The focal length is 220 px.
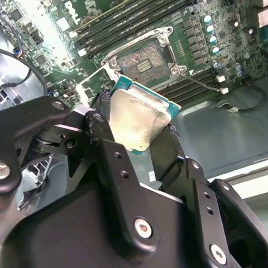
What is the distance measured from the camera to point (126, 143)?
0.16 meters

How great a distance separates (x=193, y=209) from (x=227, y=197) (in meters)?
0.03

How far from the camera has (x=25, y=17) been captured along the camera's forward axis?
0.862ft

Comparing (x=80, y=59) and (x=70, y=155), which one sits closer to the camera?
(x=70, y=155)

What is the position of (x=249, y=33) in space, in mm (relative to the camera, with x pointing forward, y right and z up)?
(286, 146, 127)

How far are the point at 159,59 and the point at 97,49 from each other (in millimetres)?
83

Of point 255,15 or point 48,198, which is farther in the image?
point 48,198

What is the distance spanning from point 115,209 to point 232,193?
0.07m

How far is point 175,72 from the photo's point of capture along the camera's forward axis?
0.31 m

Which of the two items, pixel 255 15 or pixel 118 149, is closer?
pixel 118 149

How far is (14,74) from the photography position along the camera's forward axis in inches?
12.47

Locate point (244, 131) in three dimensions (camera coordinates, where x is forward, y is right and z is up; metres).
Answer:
(0.272, 0.131, 0.003)

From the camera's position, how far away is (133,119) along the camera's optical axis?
14.7 cm

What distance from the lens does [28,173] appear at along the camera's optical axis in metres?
0.31

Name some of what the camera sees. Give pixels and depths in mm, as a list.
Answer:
- cpu (138,117): 146 mm

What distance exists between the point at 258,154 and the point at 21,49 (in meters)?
0.30

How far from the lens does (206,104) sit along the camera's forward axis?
0.34 m

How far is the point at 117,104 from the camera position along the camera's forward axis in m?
0.14
